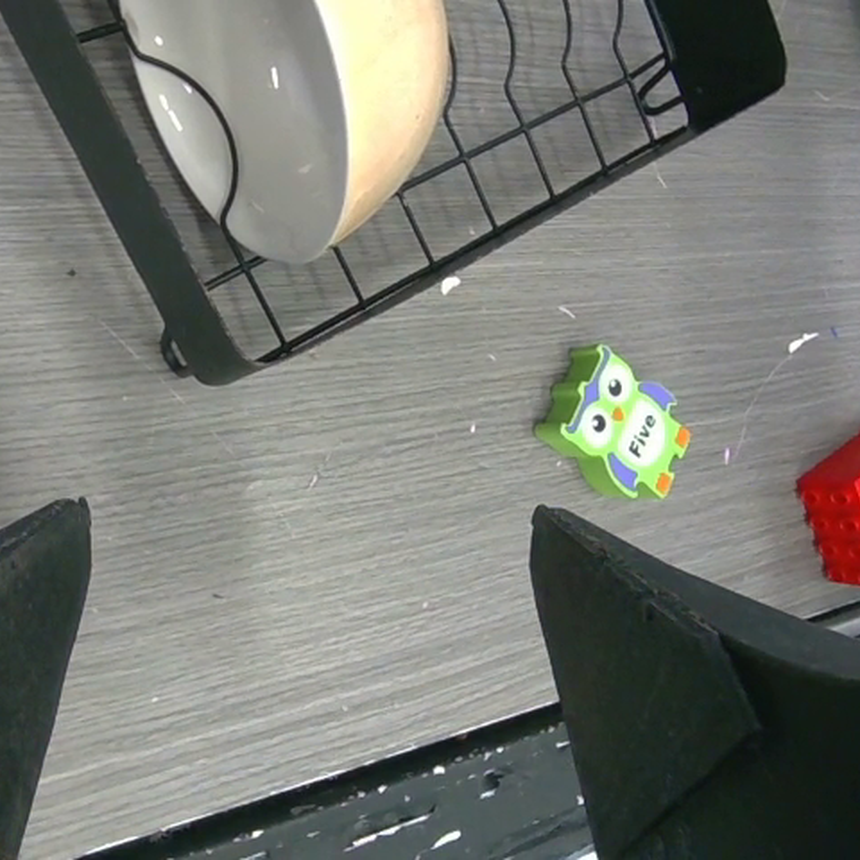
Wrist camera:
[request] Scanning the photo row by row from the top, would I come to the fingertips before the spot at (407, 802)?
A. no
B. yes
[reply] B. yes
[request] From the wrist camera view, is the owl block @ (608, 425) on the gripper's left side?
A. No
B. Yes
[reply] A. No
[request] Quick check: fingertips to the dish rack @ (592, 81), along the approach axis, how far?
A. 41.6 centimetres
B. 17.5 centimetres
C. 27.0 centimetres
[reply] C. 27.0 centimetres
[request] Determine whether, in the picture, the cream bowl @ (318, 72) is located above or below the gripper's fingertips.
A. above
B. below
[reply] A. above
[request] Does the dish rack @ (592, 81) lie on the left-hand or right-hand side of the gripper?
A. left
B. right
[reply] B. right
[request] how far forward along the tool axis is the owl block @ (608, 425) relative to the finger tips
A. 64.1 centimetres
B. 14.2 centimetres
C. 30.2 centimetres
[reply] B. 14.2 centimetres
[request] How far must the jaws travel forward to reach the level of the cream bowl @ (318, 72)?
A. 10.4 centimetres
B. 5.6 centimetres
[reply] A. 10.4 centimetres
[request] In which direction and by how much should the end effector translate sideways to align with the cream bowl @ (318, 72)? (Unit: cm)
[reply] 0.2 centimetres to the right
